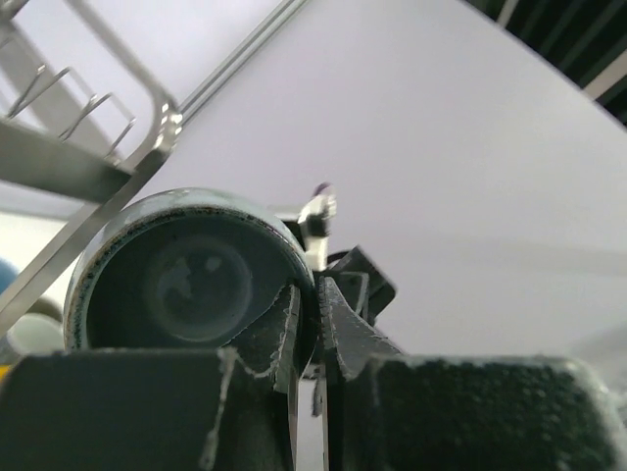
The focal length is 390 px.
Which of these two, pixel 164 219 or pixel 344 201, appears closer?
pixel 164 219

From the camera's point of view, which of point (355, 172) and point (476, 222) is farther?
point (355, 172)

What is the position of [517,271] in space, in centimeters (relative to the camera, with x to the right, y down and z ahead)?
(38.4, 6.0, 71.8)

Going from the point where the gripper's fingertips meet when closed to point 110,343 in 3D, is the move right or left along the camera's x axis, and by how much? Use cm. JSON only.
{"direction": "left", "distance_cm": 7.5}

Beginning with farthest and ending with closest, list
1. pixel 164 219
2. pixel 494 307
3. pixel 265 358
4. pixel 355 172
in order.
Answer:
pixel 355 172
pixel 494 307
pixel 164 219
pixel 265 358

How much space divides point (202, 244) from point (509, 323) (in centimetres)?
71.4

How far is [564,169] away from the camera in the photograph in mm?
718

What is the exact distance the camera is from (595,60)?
5.990 ft

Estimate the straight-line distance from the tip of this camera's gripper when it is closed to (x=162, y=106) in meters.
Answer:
0.17

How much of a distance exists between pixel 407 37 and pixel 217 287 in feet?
2.69

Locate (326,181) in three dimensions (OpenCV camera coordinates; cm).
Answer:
(2.7, -12.2, 80.9)

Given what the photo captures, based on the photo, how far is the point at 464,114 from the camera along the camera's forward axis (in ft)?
2.50

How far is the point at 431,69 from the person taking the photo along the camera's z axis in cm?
78.5

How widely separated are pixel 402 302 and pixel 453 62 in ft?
1.63

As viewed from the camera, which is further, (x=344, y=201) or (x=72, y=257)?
(x=344, y=201)

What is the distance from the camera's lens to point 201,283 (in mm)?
154

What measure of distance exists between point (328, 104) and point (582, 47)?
176.6 centimetres

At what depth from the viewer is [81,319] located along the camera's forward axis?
12.6 cm

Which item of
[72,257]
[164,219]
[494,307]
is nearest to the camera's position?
[164,219]

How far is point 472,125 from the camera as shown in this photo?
758mm

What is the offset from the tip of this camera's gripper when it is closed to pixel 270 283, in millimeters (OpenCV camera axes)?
(-17, -1, 5)

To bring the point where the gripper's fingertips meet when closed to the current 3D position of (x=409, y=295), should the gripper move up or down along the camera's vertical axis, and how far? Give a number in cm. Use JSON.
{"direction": "down", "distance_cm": 9.2}

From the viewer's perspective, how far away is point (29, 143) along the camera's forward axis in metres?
0.18

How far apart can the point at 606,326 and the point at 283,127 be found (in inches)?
28.85

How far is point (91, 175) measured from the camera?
0.22 metres

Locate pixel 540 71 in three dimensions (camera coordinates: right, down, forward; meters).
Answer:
(0.443, -0.329, 0.743)

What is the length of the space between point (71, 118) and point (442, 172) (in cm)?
66.1
